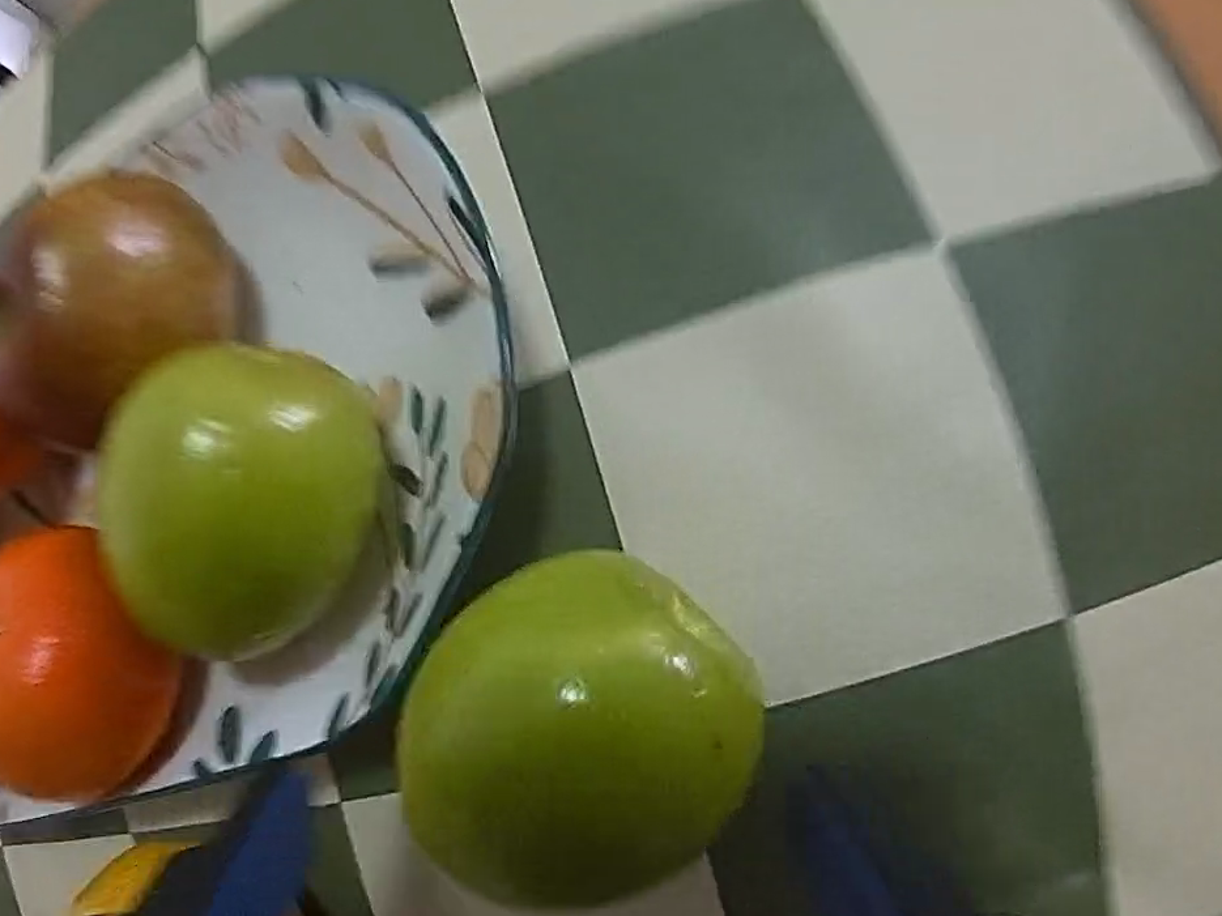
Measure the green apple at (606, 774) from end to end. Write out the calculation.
True size ≈ 5.2 cm
Endpoints: (453, 620), (691, 859)
Size in the image = √((691 - 453)² + (859 - 620)²) = 337 px
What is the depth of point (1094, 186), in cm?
12.3
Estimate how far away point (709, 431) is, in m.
0.150
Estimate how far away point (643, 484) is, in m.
0.154
